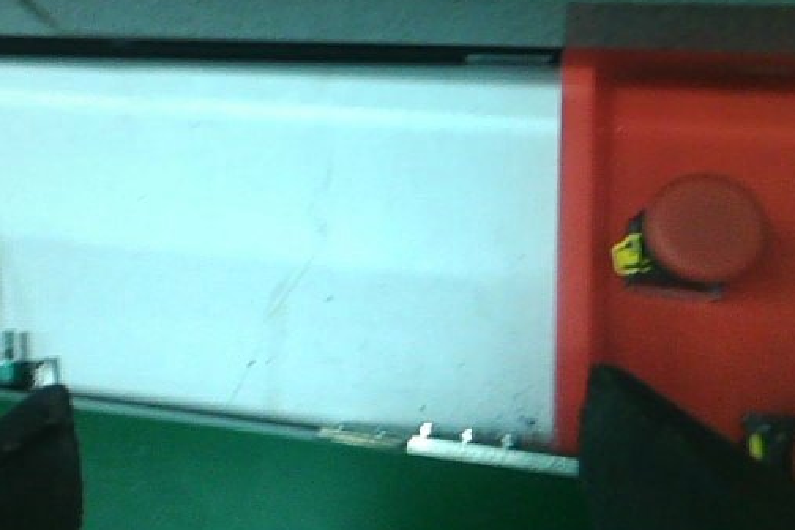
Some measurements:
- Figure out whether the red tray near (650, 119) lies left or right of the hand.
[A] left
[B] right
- [B]
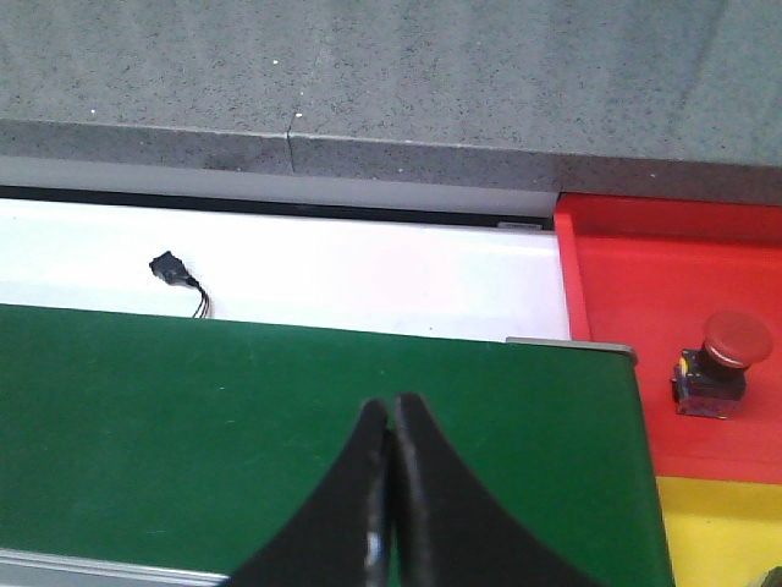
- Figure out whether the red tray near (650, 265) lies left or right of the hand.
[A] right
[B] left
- [A]
